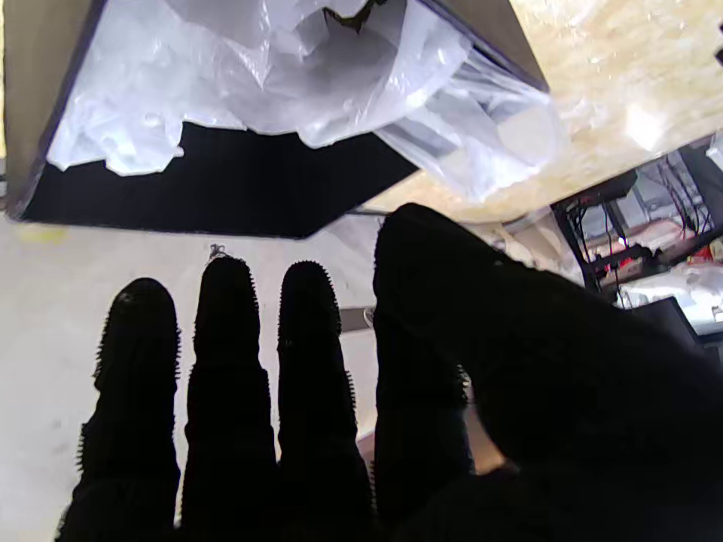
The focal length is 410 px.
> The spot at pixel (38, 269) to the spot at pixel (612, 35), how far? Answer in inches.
Around 21.4 inches.
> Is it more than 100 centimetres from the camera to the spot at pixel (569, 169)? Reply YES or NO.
NO
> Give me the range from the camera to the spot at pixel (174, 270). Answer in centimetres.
Looks like 41.3 centimetres.
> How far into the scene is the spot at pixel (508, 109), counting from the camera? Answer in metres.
I'd say 0.155 metres.
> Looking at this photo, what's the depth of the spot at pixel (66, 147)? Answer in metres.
Maybe 0.140 metres.
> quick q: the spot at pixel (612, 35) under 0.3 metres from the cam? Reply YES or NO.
NO
